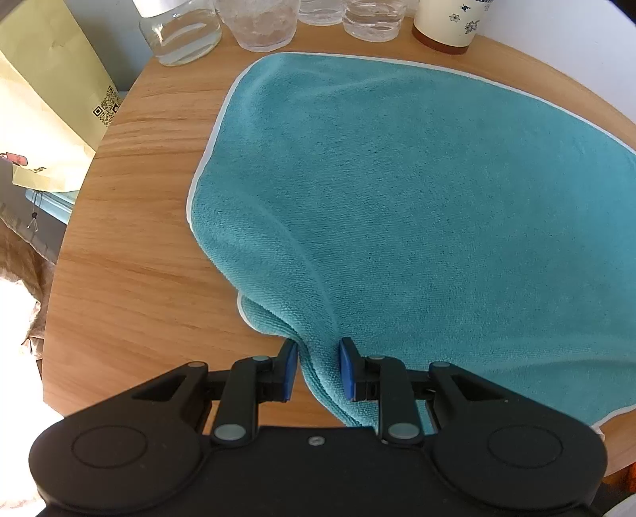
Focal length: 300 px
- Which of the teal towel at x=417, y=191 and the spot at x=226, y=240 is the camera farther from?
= teal towel at x=417, y=191
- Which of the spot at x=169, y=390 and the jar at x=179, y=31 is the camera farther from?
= jar at x=179, y=31
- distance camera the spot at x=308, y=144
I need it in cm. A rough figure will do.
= 20
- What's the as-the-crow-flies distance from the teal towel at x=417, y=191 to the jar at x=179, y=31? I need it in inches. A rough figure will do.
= 11
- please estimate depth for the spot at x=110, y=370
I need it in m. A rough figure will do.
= 0.17
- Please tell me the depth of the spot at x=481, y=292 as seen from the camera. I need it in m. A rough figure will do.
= 0.17
